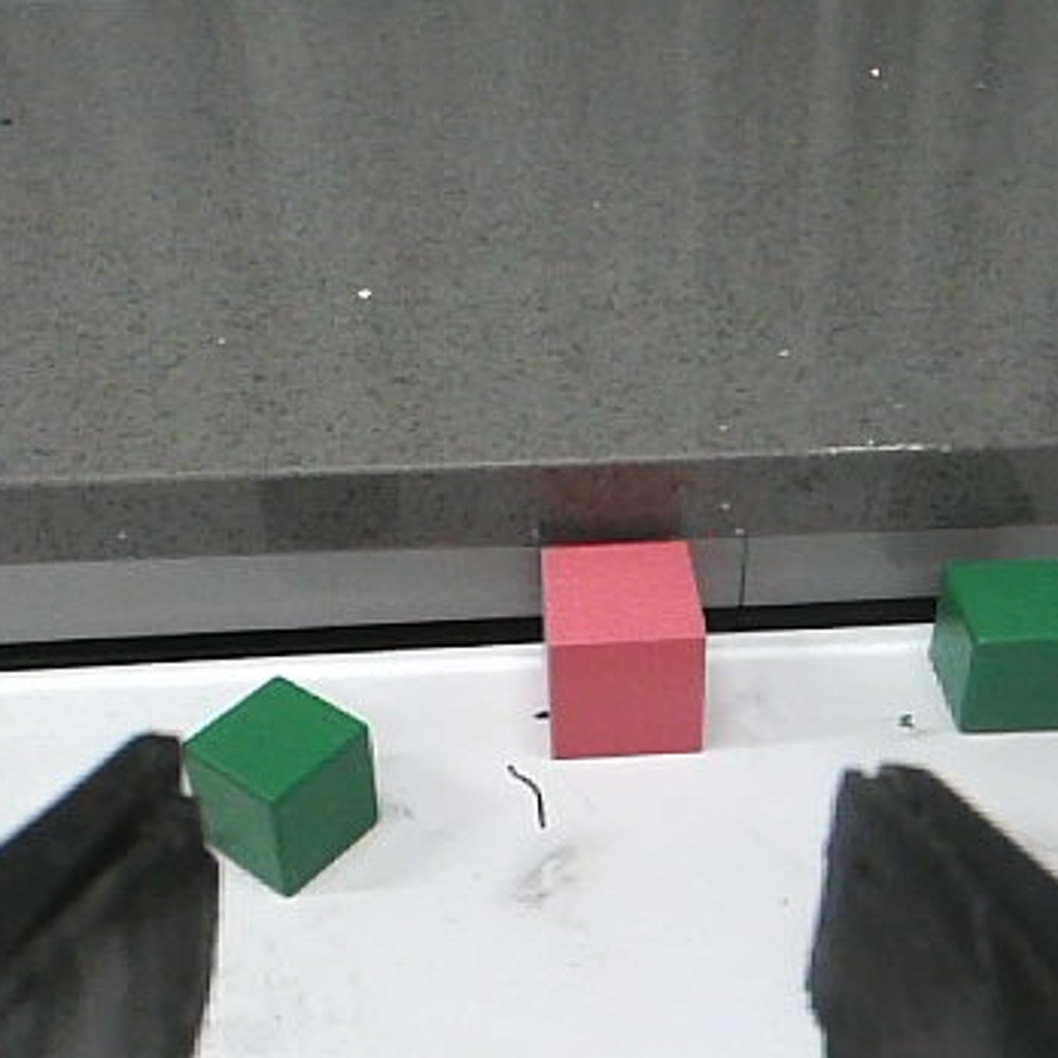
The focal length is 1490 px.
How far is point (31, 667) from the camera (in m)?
0.636
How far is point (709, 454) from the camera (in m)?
0.587
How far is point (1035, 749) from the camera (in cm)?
58.0
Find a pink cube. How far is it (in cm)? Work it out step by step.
Location: (618, 600)
Opposite edges: (620, 546), (630, 753)
Size in pixels = sqrt((630 - 620)^2 + (753 - 546)^2) = 207 px
True size: about 8.0 cm
Depth = focal length * true size / size in pixels = 1490 * 8.0 / 207 = 57.6 cm
